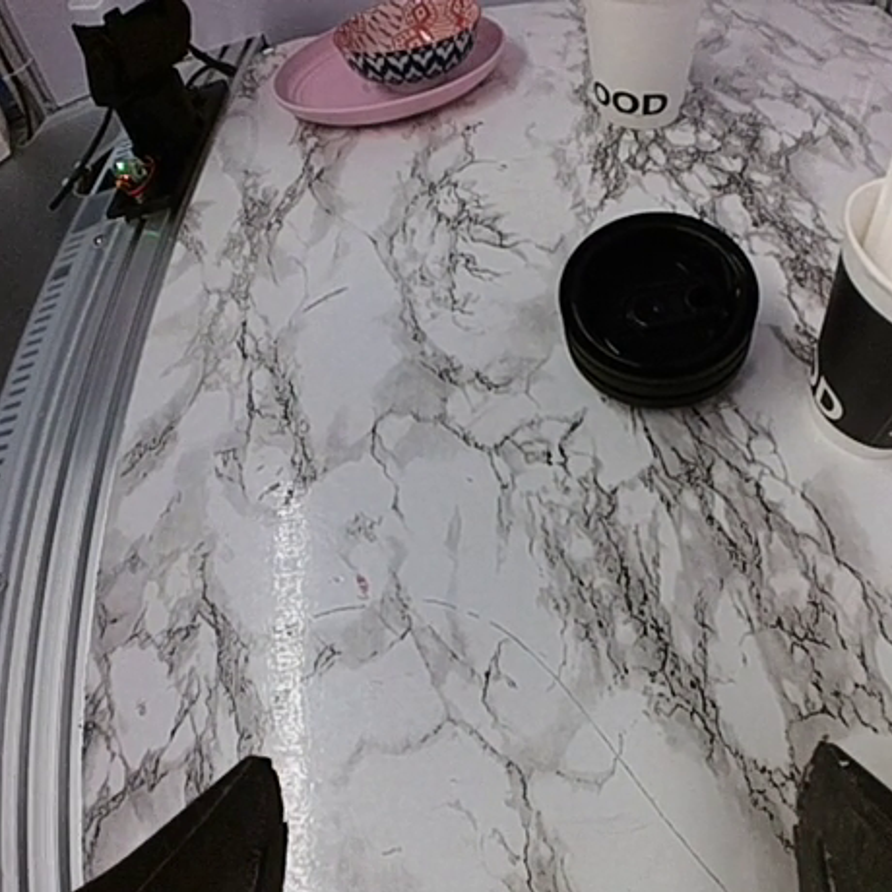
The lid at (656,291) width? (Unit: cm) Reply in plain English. The true width of the lid at (656,291) is 8.7cm.
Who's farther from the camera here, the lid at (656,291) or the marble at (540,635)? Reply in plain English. Of the two, the lid at (656,291) and the marble at (540,635), the farther is the lid.
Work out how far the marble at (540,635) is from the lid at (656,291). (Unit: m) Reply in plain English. The segment joining the marble at (540,635) and the lid at (656,291) has a length of 0.166m.
